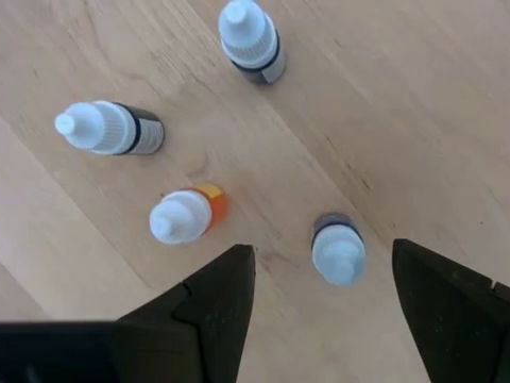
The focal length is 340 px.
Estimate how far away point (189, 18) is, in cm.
13.7
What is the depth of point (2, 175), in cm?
14.9
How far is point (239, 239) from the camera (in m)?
0.145
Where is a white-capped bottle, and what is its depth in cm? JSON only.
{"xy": [104, 127], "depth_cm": 10.5}
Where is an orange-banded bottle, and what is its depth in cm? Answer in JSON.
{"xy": [191, 209], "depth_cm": 10.8}
